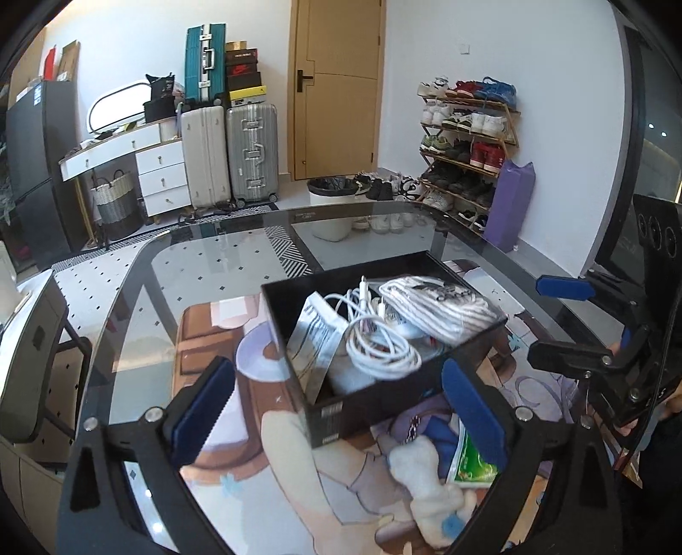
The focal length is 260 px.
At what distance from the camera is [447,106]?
130.9cm

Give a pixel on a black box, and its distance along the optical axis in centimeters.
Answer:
[333,416], 14.3 centimeters

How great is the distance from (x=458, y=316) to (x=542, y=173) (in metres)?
1.582

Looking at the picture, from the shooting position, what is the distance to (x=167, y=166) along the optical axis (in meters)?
1.338

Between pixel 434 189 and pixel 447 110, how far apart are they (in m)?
0.626

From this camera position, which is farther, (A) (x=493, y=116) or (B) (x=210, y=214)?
(B) (x=210, y=214)

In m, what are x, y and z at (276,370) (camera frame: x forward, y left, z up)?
(0.229, 0.058, -0.080)

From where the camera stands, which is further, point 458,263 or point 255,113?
point 255,113

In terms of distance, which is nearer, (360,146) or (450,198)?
(450,198)

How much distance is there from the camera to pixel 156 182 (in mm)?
1358

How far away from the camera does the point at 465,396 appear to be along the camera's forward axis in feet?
0.284

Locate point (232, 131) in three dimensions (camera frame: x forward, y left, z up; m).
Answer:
(1.405, 0.704, 0.997)

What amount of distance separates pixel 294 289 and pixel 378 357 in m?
0.102

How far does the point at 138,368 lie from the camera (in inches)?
8.28

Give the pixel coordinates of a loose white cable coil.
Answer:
(379, 346)

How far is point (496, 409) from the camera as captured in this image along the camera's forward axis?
6.8 cm

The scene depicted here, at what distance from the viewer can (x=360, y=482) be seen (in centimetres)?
15.0

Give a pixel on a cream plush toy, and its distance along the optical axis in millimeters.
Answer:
[431,490], 127 millimeters

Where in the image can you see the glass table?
[204,264]

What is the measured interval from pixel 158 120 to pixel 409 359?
1.911 m

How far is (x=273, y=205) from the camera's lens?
176.6 centimetres

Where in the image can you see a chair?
(29, 341)

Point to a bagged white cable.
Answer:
(434,307)
